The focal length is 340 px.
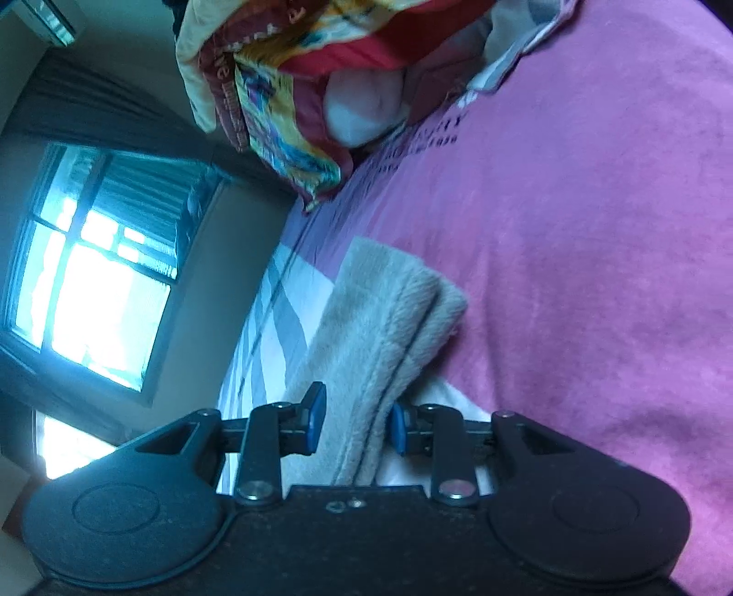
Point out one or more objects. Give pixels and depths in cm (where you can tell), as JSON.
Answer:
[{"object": "folded grey pants", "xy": [385, 330]}, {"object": "colourful printed blanket", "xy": [284, 110], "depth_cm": 36.9}, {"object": "window", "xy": [92, 298]}, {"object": "bed cover", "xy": [573, 257], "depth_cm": 10.4}]

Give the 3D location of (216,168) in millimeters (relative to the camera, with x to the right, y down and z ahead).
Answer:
(-837, -842, 1735)

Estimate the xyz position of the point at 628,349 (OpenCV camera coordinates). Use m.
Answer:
(0.076, 0.010, 0.074)

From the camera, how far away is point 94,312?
1916mm

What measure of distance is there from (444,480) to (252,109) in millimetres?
588

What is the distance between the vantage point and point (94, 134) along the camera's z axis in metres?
1.418

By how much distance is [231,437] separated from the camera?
0.284ft

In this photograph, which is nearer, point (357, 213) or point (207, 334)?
point (357, 213)

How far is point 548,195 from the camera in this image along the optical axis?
124mm

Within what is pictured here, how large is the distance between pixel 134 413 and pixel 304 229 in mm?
2036

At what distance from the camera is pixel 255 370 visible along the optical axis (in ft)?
1.827

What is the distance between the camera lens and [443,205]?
20.7 centimetres

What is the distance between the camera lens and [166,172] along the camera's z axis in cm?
187.8

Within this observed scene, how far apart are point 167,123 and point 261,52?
6.153ft

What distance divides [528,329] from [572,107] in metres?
0.111

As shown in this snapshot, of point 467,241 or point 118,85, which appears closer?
point 467,241

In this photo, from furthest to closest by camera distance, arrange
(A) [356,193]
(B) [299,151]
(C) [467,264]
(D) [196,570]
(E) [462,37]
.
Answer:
(B) [299,151]
(A) [356,193]
(E) [462,37]
(C) [467,264]
(D) [196,570]

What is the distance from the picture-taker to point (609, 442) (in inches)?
2.77
